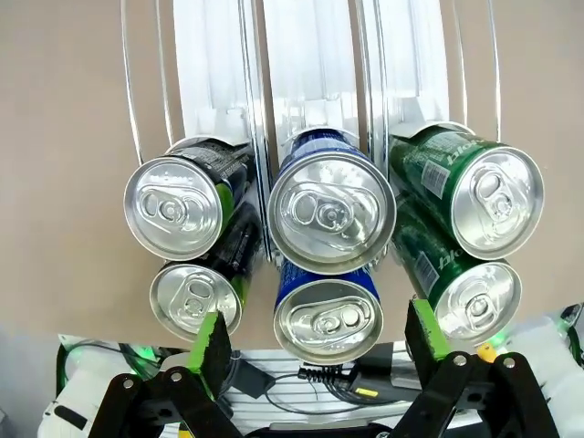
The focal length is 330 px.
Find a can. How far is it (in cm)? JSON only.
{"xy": [331, 205], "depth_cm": 12.9}
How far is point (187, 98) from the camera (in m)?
0.242
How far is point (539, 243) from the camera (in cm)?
27.9
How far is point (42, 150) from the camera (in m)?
0.268
